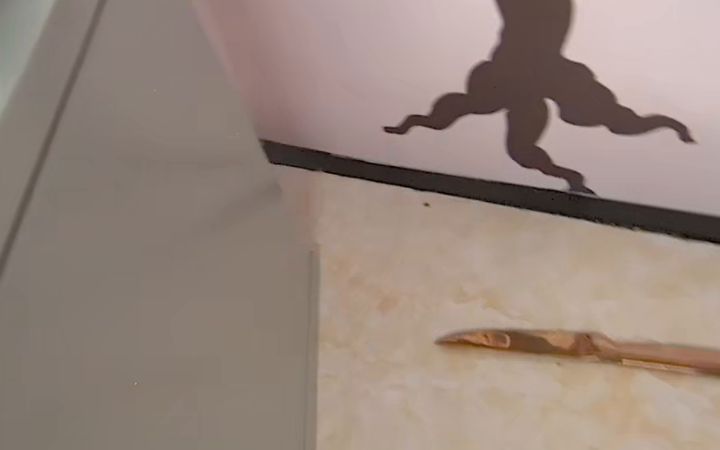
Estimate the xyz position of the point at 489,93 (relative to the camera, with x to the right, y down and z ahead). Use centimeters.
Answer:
(10.6, -10.6, 52.4)

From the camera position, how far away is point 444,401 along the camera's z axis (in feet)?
1.486

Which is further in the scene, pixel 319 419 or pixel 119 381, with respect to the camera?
pixel 319 419

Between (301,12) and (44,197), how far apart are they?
389 millimetres

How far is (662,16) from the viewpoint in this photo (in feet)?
1.403

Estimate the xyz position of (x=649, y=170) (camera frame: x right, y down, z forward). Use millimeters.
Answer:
(231, -41, 516)

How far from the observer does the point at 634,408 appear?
42.4 cm

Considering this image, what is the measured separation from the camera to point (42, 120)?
0.190 meters

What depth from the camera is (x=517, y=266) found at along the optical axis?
19.92 inches

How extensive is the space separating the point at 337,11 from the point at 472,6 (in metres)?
0.116

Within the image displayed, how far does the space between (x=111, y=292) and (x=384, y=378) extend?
0.296 m

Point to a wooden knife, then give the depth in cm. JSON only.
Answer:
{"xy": [605, 353], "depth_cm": 44.8}

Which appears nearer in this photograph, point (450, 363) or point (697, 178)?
point (450, 363)

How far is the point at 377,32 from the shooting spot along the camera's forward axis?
0.520 m

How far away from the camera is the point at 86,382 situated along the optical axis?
192mm

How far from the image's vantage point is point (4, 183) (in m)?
0.168

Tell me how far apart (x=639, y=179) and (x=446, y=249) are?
0.542 ft

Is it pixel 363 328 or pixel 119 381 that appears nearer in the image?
pixel 119 381
